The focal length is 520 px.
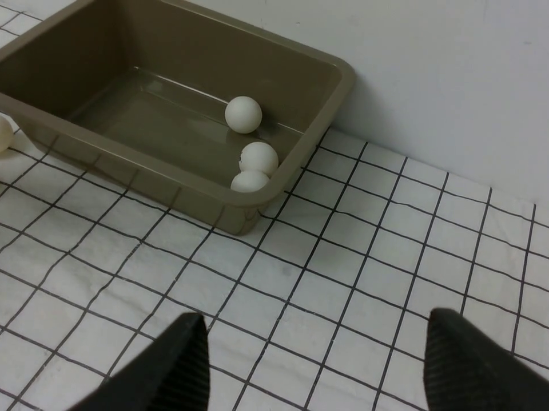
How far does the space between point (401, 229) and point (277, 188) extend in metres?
0.162

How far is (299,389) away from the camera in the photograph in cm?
39.7

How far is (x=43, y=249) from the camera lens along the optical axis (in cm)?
46.4

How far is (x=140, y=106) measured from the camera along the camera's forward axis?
59.7cm

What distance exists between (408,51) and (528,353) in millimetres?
295

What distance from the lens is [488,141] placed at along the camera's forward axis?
520 mm

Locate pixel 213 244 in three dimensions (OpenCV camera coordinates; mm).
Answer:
(-57, 36, 482)

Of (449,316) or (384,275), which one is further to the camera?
(384,275)

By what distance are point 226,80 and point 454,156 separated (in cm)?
26.9

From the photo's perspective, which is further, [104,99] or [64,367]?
[104,99]

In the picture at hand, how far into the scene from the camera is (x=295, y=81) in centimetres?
55.7

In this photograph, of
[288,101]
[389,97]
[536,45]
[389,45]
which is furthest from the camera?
[288,101]

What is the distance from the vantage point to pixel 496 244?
50.6 centimetres

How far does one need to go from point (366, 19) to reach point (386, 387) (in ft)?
1.092

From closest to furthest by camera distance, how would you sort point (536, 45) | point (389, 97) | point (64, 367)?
1. point (64, 367)
2. point (536, 45)
3. point (389, 97)

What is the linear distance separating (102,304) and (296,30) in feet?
1.073

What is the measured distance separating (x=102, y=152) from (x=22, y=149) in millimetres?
161

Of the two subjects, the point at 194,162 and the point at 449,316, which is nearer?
the point at 449,316

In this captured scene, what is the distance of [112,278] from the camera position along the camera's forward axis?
17.69 inches

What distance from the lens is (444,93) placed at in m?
0.507

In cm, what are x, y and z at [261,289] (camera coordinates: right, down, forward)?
(-1.1, 7.4, 45.4)

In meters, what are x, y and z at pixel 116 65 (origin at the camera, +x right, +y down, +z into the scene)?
(-0.182, -0.163, 0.618)

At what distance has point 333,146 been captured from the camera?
0.581 meters
